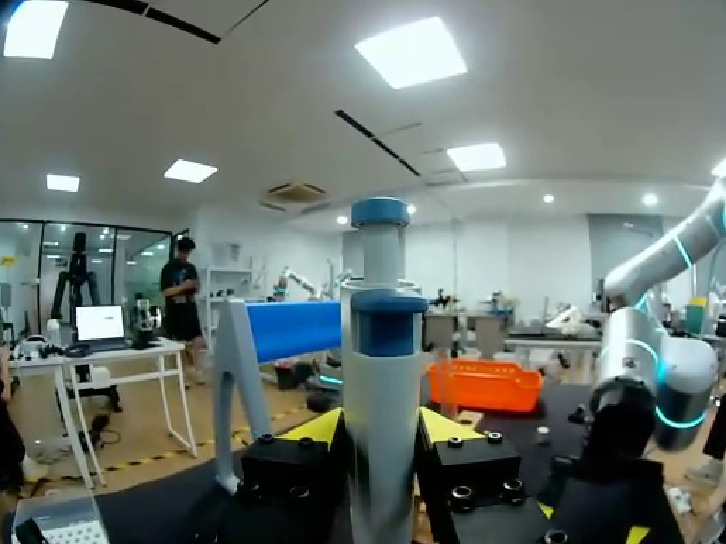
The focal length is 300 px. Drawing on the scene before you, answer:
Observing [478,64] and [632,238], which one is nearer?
[478,64]

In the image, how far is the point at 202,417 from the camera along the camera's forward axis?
2082 millimetres

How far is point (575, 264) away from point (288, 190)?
16.376 ft

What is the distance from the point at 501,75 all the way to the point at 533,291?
158.52 inches

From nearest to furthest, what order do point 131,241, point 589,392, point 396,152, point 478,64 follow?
point 589,392, point 478,64, point 396,152, point 131,241

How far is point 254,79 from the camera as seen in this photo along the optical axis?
6.089 feet

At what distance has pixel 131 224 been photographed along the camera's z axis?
435.9 cm

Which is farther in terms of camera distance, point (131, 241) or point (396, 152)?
point (131, 241)

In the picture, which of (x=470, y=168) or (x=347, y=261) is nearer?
(x=470, y=168)

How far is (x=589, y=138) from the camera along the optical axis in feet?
7.305

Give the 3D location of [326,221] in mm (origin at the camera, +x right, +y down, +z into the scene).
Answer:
(-709, -972, 5725)

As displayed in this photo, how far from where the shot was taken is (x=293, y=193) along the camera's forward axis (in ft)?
14.653

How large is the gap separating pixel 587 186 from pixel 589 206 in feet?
3.366

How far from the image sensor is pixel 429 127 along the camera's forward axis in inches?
103.75

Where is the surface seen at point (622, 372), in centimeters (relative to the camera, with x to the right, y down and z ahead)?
(29.1, 10.6, 22.8)

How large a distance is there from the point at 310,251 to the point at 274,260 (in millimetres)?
1031

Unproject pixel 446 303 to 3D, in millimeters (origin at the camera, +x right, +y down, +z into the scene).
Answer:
(1293, 486, 4523)

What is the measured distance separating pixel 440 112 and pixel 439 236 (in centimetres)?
354.0

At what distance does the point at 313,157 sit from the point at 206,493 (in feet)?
11.299

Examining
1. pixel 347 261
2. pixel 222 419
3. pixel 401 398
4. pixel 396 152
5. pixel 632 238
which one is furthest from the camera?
pixel 347 261

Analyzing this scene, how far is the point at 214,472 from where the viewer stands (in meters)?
0.348

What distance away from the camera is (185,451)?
148.9 centimetres

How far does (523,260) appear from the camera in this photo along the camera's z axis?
4.847 m
